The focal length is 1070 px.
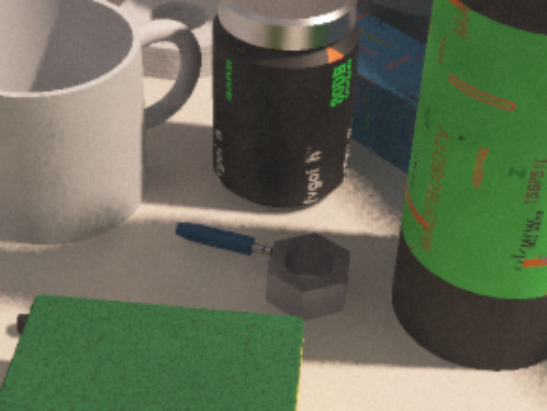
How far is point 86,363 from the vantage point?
1.198 feet

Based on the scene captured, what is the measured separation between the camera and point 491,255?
14.95 inches

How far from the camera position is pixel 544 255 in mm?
378

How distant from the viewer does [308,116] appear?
45.3 cm
